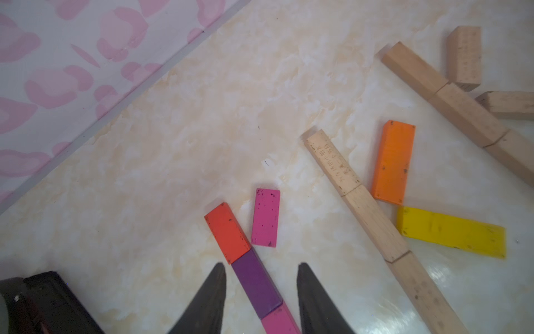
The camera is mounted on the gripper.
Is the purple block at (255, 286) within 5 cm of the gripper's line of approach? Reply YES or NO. NO
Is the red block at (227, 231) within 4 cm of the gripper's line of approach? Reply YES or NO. NO
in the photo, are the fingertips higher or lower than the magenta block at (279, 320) higher
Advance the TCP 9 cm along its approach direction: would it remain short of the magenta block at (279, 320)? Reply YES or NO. NO
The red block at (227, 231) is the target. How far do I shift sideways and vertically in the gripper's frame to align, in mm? 40 left / 77 down
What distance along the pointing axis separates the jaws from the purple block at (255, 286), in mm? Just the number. 65
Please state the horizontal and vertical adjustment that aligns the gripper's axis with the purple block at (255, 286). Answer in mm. 6 left / 115 down
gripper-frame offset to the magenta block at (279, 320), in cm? 1.9 right / 13.5 down / 4.4 forward
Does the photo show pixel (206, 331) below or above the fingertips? below
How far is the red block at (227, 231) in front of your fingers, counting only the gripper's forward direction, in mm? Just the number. 102
